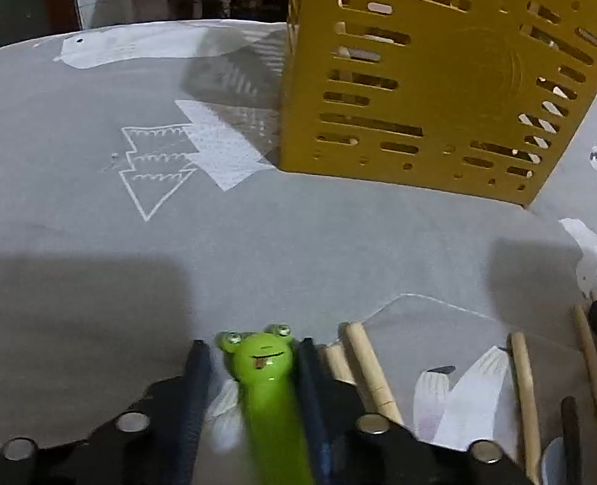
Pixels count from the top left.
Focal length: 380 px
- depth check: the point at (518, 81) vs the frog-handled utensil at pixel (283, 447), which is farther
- the point at (518, 81)
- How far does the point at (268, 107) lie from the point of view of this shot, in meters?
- 0.21m
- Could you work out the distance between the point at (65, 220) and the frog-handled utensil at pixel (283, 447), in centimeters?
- 12cm
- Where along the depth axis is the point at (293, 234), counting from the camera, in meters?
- 0.15m
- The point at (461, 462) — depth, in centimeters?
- 7cm
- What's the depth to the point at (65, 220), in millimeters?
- 140mm
